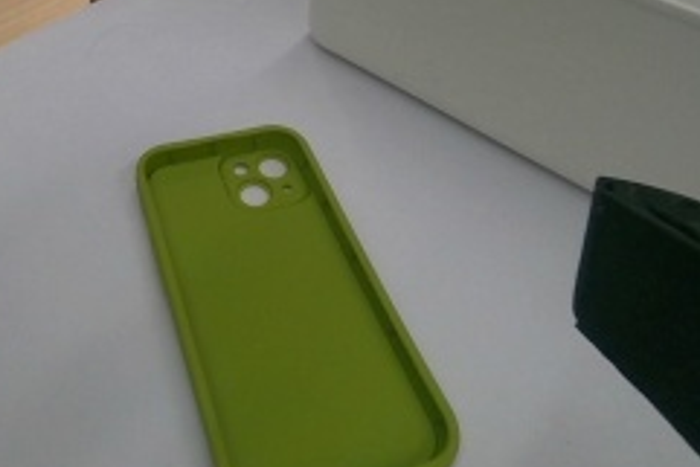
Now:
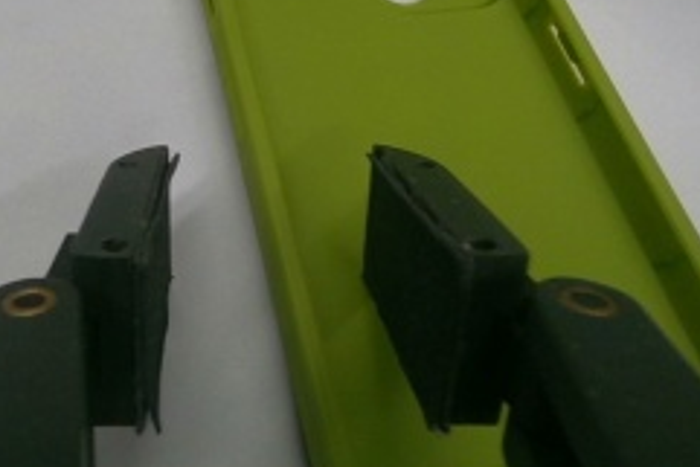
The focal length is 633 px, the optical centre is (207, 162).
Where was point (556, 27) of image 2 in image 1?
[335, 212]
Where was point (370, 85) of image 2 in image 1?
[236, 254]
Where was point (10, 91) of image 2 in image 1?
[43, 277]
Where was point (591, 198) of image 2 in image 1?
[355, 303]
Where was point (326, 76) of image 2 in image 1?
[212, 252]
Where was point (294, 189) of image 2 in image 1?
[195, 314]
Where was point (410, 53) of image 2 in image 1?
[258, 234]
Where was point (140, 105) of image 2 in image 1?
[113, 278]
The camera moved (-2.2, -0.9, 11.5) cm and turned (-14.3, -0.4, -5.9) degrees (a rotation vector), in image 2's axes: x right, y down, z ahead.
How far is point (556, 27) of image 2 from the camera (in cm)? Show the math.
Same point in image 1: (335, 212)
Lens distortion: small
With the camera's turn undone = (335, 212) rotated by (14.3, 0.4, 5.9) degrees = (343, 66)
Shift in x = 343 − 556 = -213 px
Pixels from centre = 343 − 207 = 136 px
Depth = (focal length × move right − pixels from centre × move ahead) / shift = (633 × (-2.2) − 136 × 11.5) / (-213) = (-1392.6 − 1564) / (-213) = -2956.6 / (-213) = 13.9 cm
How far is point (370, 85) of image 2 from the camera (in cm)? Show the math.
Same point in image 1: (236, 254)
Lens distortion: small
With the camera's turn undone = (236, 254) rotated by (14.3, 0.4, 5.9) degrees = (239, 98)
Shift in x = 239 − 370 = -131 px
Pixels from centre = 239 − 207 = 32 px
Depth = (focal length × move right − pixels from centre × move ahead) / shift = (633 × (-2.2) − 32 × 11.5) / (-131) = (-1392.6 − 368) / (-131) = -1760.6 / (-131) = 13.4 cm
